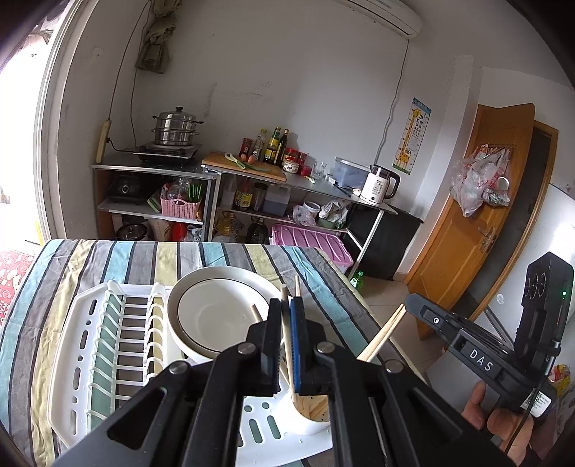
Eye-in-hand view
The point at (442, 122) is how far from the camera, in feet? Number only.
4.7
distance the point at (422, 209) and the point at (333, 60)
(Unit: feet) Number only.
4.9
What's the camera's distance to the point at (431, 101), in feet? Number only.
4.3
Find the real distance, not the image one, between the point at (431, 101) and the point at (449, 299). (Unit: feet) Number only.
5.4
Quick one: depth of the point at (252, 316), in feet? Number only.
0.9
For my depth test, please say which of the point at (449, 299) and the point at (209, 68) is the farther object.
point at (449, 299)
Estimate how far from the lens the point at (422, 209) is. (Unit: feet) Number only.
5.7
